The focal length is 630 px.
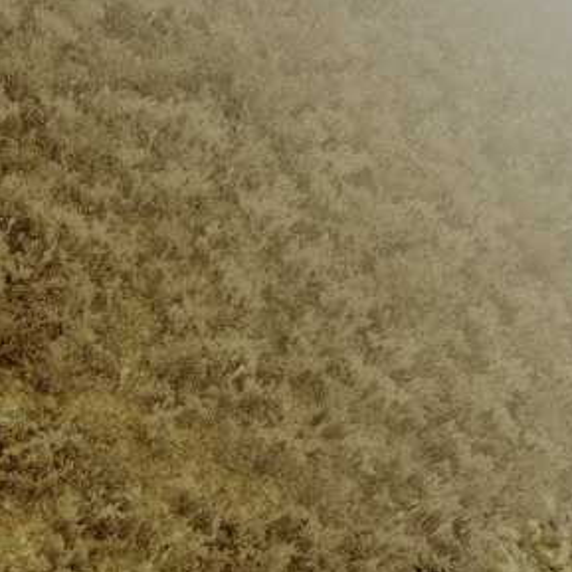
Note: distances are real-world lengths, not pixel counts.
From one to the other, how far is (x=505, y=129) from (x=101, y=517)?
36.2ft

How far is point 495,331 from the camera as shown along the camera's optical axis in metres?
7.92

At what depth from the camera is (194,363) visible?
5288 mm

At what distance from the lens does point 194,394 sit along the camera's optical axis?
17.7ft

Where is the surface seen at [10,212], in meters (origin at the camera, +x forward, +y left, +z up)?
(5.17, 2.28, 0.58)

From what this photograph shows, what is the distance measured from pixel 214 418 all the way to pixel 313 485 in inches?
41.5

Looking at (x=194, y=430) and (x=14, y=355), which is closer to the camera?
(x=14, y=355)

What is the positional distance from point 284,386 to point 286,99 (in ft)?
15.0

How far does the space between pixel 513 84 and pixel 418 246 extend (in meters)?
7.09

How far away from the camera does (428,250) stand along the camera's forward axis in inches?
335

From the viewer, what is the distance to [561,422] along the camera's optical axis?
24.0 ft

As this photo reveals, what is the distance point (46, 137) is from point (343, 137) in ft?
13.9

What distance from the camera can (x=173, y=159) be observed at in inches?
269

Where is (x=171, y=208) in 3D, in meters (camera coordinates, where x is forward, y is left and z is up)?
(6.63, 1.20, 0.75)

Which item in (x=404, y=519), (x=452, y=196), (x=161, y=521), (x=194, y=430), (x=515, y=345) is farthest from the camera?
(x=452, y=196)

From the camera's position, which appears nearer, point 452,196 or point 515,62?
point 452,196

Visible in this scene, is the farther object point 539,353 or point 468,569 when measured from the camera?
point 539,353

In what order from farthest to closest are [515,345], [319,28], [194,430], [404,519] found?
[319,28] → [515,345] → [404,519] → [194,430]

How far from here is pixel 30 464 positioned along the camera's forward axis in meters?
4.10

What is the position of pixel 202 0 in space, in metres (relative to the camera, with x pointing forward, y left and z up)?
(10.46, 1.34, 4.24)

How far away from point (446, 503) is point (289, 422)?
1550 mm

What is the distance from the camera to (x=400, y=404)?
249 inches

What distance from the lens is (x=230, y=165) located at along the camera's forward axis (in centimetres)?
762
